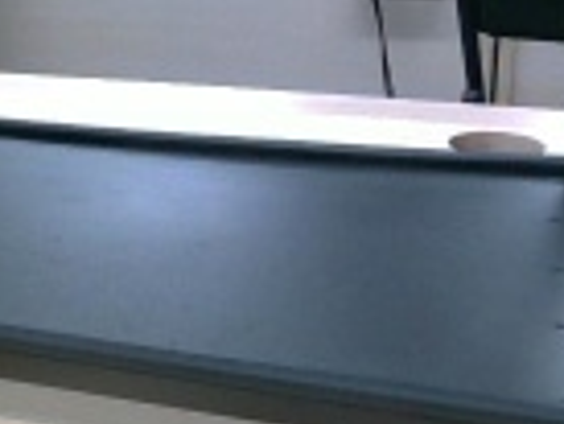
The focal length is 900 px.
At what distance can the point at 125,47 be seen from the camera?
5.754 ft

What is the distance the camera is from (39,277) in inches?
11.94

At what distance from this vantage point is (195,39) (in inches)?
67.31

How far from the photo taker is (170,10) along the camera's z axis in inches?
67.05

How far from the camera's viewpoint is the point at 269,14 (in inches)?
65.12

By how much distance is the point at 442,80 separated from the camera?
161.4 centimetres

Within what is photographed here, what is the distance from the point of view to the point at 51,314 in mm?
281

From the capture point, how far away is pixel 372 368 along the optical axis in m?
0.256
